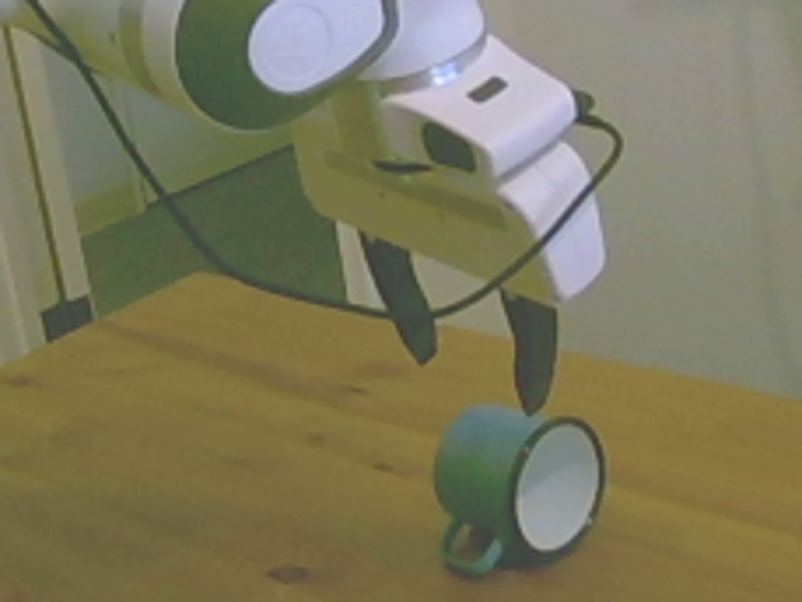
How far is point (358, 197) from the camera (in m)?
0.767
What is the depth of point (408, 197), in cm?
73.1
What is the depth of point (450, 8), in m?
0.660
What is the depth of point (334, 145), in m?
0.765
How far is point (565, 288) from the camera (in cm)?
66.9
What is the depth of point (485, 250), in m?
0.702
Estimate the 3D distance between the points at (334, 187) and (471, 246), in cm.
10.6
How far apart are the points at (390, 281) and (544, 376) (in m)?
0.106
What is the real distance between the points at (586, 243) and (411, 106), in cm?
10.8
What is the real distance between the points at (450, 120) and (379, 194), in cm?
11.0
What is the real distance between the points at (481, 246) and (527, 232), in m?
0.045
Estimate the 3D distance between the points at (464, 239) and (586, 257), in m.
0.069
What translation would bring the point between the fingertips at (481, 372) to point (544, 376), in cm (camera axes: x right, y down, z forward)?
3.2, -0.6, -4.4
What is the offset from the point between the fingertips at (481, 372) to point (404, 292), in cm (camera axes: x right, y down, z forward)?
-4.4, -4.6, 0.0
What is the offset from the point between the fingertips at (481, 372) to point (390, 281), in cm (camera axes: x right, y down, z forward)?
-5.2, -5.2, 0.3
